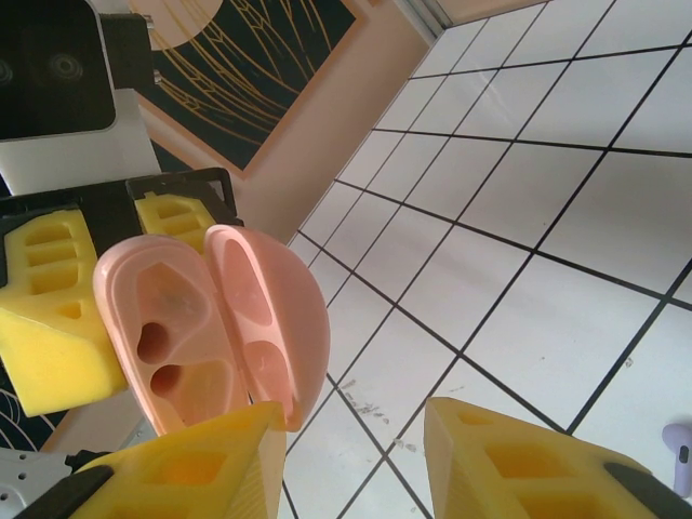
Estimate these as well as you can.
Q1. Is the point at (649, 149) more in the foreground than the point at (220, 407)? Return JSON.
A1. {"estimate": false}

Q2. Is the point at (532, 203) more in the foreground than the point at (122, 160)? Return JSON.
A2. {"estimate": false}

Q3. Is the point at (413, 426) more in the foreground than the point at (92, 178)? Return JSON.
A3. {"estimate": false}

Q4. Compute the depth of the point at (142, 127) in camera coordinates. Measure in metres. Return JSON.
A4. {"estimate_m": 0.164}

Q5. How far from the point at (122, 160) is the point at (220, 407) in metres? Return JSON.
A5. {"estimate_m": 0.110}

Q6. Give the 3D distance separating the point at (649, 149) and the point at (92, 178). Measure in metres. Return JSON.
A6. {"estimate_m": 0.354}

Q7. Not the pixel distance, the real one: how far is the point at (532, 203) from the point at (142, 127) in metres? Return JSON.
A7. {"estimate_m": 0.310}

